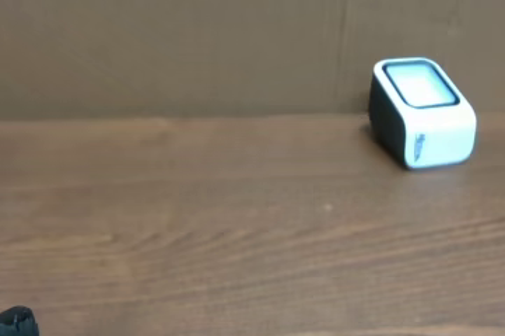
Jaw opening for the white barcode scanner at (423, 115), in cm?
I'd say 11.4 centimetres.
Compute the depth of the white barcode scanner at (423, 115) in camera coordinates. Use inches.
I'd estimate 19.2 inches.
